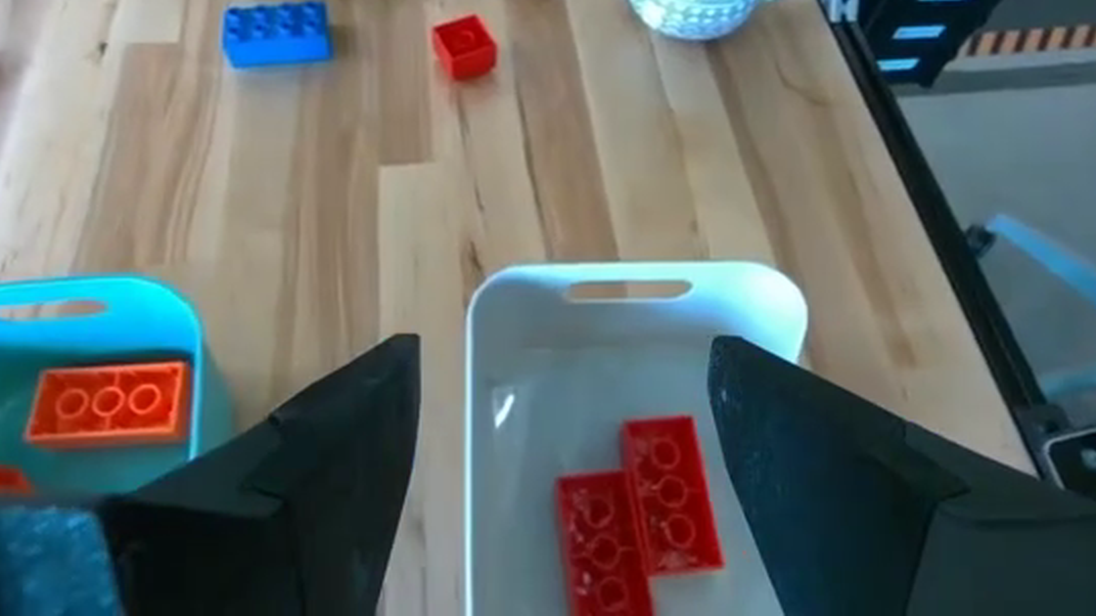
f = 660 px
1. How wide is the blue block at (275, 33) from the gripper's point of view, in centimeters? Answer in JSON.
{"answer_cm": 3.6}
2. How long is the blue block at (275, 33) in reality, in centimeters? Answer in JSON.
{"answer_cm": 6.6}
3. Which one is more distant from the lens: the blue block at (275, 33) or the orange block at (101, 404)? Answer in JSON.
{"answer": "blue block"}
